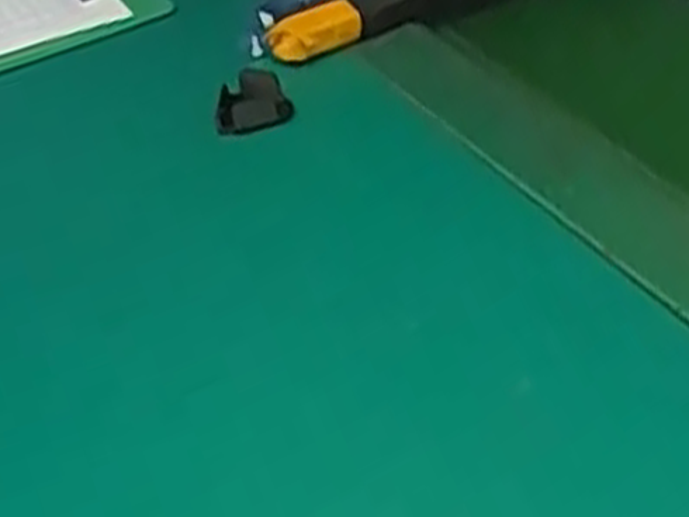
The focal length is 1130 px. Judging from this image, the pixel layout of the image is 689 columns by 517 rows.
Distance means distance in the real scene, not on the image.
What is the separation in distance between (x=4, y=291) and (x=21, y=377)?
0.06m

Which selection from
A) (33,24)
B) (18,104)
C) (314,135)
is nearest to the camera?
(314,135)

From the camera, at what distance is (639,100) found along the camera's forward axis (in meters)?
0.81

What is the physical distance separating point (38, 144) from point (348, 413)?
0.28 m

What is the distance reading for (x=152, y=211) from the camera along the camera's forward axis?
0.62m

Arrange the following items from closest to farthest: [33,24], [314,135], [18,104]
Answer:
[314,135]
[18,104]
[33,24]

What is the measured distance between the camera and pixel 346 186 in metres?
0.60

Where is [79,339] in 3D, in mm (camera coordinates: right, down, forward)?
(-158, 48, 669)

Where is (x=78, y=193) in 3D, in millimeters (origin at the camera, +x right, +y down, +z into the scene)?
(-147, -36, 619)

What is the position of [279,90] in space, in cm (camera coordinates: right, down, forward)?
(-3.4, -8.7, 58.0)

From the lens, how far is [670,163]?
2.827ft

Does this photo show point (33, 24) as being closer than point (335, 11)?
No

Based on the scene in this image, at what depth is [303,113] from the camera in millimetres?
584

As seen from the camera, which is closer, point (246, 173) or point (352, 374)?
point (246, 173)

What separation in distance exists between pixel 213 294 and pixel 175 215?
55 millimetres

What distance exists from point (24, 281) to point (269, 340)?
150mm

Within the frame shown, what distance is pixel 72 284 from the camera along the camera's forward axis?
2.118ft

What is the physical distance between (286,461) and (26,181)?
0.850 feet

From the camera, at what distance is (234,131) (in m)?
0.58

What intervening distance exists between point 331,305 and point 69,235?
6.18 inches

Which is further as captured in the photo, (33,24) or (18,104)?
(33,24)

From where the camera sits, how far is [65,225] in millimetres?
626

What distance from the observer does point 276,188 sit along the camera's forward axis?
1.977ft
